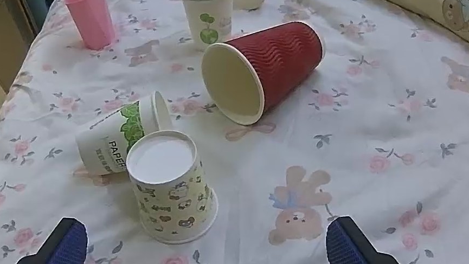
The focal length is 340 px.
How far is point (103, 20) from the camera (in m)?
0.48
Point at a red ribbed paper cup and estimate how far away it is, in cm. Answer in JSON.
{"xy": [274, 63], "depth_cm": 30.5}
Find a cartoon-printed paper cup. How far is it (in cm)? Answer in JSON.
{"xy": [174, 191], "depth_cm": 22.6}
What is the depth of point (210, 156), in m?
0.32
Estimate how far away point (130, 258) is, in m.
0.25
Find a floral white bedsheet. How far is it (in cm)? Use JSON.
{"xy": [410, 150], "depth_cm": 27.2}
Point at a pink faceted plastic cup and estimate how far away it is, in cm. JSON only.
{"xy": [92, 14], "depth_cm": 46.3}
